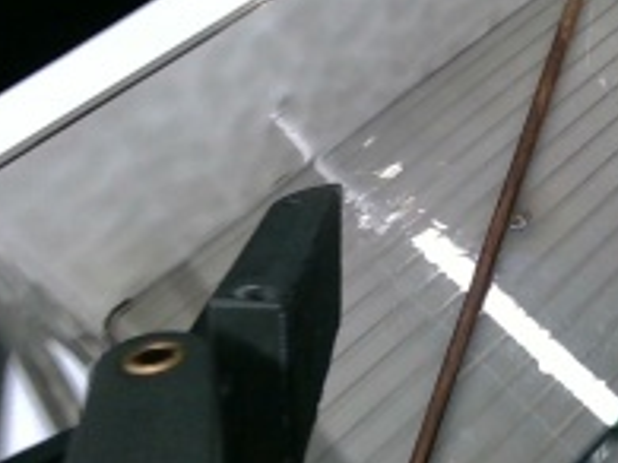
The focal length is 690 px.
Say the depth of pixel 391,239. Roughly 23.6 centimetres
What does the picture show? A dark gripper is seen over a grey, ridged surface with a thin brown stick lying across it and a bright white streak.
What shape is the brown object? It is long, thin and straight, like a rod.
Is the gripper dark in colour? Yes, it's dark.
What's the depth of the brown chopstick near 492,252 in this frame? Roughly 21.7 centimetres
